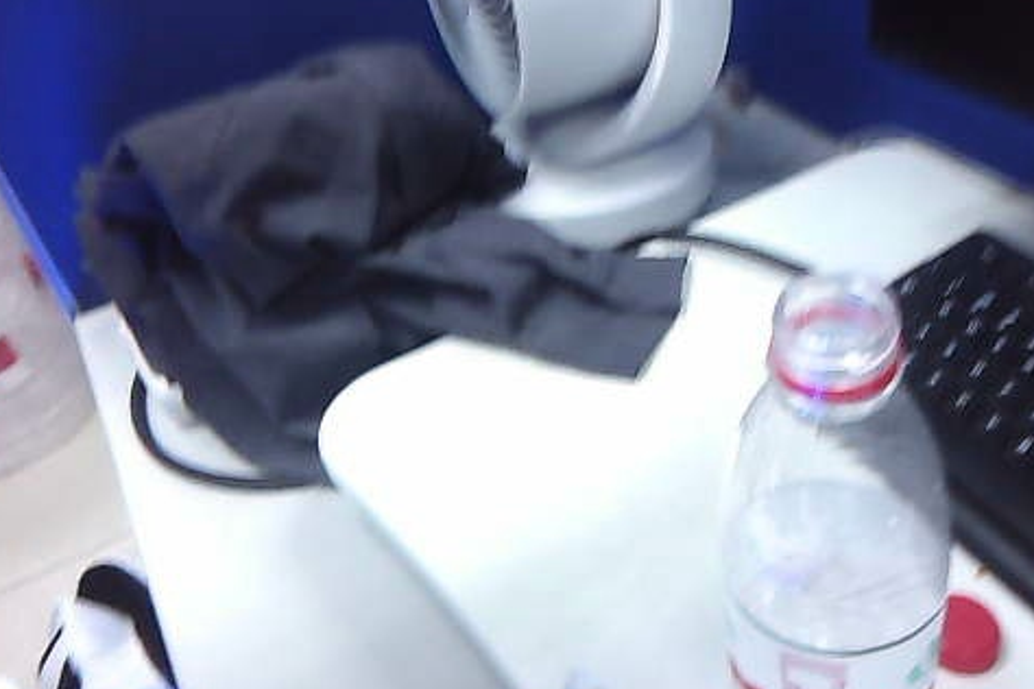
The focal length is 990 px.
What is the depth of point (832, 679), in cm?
28.3
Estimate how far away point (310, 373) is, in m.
0.589
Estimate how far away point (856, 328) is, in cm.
22.8
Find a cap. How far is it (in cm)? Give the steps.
Position in the image: (969, 635)
Opposite edges: (967, 674), (979, 603)
Apparent size = sqrt((979 - 967)**2 + (674 - 603)**2) = 72 px
Actual size ~ 2.9 cm
Depth = focal length * actual size / apparent size = 990 * 2.9 / 72 = 39.9 cm
